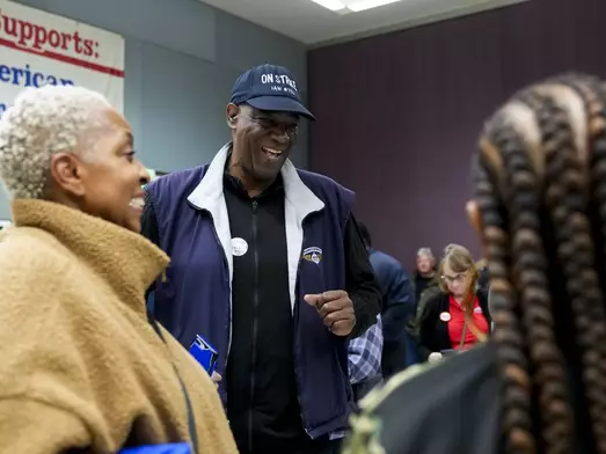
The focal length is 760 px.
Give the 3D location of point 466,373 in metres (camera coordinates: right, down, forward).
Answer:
(0.17, 0.15, 0.79)

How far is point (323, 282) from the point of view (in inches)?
83.0

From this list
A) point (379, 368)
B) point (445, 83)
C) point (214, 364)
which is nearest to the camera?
point (214, 364)

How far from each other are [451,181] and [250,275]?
5.02 metres

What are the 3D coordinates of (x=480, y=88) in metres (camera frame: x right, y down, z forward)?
(1.56, -1.22, 6.68)

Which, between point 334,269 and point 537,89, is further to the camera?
point 334,269

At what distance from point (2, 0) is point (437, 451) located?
4821mm

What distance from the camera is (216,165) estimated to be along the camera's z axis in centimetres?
216

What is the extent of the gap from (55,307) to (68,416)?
180 mm

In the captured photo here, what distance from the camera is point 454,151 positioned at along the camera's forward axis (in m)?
6.80

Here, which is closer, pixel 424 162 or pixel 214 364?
pixel 214 364

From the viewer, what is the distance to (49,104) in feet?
4.63

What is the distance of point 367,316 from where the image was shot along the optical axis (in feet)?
7.13

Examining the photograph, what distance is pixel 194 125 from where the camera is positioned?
20.7 ft

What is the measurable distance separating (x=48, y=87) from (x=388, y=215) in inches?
229

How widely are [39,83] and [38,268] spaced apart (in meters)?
4.08

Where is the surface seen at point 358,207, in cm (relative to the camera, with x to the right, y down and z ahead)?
(54, -18, 735)

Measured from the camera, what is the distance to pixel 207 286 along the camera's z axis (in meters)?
1.99

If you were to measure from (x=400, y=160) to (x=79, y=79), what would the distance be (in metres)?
3.07

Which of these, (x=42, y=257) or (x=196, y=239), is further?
(x=196, y=239)

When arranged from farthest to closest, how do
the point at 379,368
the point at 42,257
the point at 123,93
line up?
the point at 123,93
the point at 379,368
the point at 42,257

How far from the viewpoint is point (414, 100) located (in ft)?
23.1

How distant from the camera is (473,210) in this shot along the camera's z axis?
814mm
